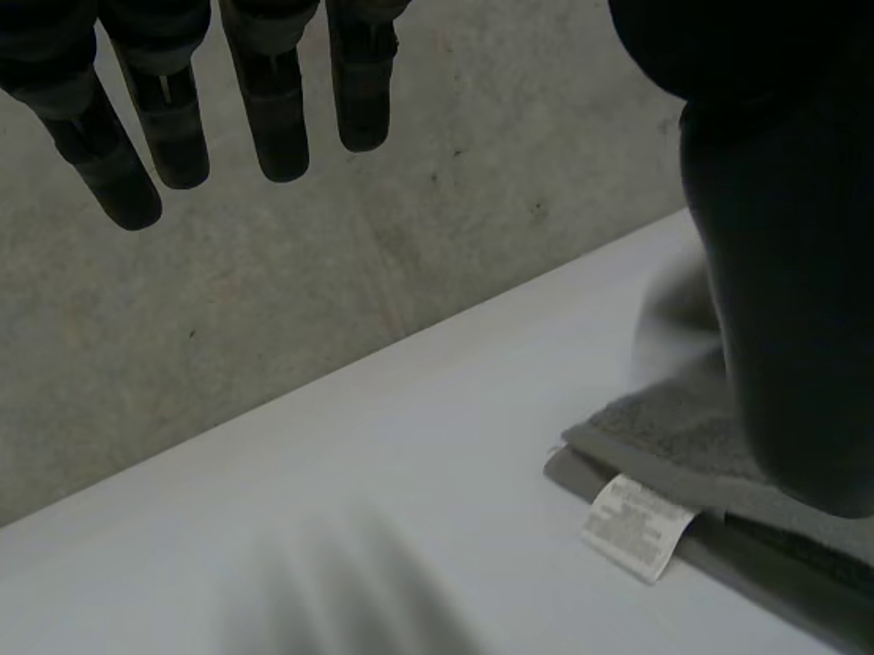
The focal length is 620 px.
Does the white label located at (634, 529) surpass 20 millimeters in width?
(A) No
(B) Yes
(B) Yes
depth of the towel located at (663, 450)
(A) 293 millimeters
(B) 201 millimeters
(A) 293 millimeters
